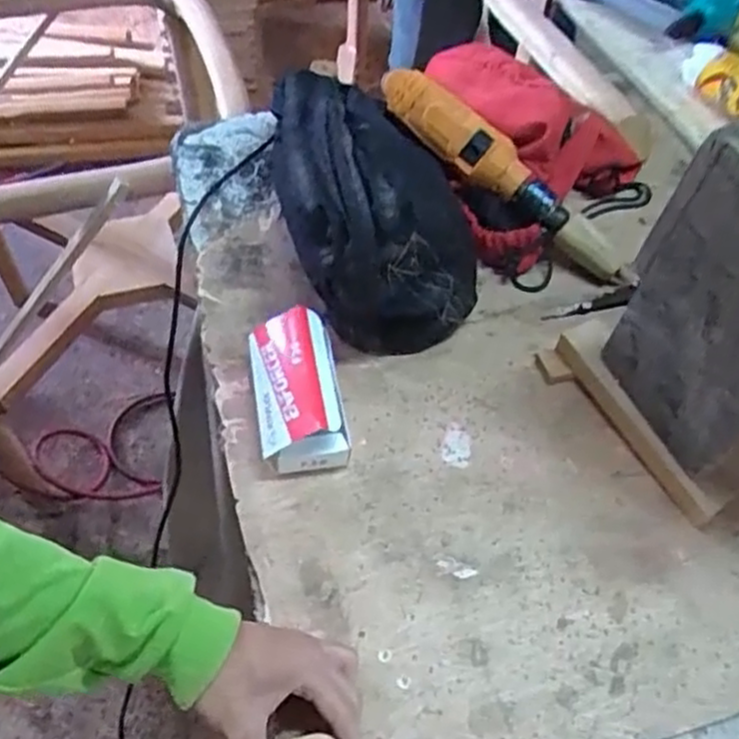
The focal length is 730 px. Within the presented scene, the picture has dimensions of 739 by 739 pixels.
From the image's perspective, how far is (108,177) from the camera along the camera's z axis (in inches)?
37.01

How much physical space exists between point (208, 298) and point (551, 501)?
38.0cm

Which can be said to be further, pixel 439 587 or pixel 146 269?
pixel 146 269

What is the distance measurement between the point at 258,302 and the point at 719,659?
0.497 meters

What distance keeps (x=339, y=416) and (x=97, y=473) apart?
3.347 ft

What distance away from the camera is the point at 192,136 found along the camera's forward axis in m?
0.883

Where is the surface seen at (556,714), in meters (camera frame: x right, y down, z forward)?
(0.133, 0.245, 0.516)

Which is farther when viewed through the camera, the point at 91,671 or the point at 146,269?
the point at 146,269

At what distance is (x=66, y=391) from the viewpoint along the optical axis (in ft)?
5.005

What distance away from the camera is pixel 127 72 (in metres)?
2.104

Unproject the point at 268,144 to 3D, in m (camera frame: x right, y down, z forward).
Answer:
(-0.118, -0.262, 0.847)

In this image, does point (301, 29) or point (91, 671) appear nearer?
point (91, 671)

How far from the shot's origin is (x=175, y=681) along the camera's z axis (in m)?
0.452

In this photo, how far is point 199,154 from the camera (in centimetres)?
87.4

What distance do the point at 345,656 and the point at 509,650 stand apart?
4.96 inches

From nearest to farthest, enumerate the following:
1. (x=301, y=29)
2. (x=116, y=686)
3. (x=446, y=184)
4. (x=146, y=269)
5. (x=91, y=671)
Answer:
(x=91, y=671), (x=446, y=184), (x=116, y=686), (x=146, y=269), (x=301, y=29)

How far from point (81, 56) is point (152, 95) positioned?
0.290m

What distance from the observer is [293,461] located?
60.3cm

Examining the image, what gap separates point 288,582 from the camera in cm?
56.5

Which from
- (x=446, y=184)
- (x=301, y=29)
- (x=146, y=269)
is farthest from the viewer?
(x=301, y=29)

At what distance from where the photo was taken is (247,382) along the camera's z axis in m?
0.659

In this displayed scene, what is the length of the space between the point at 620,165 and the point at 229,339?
0.497 meters

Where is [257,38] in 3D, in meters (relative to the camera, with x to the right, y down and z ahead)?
(-0.358, -1.055, 2.318)
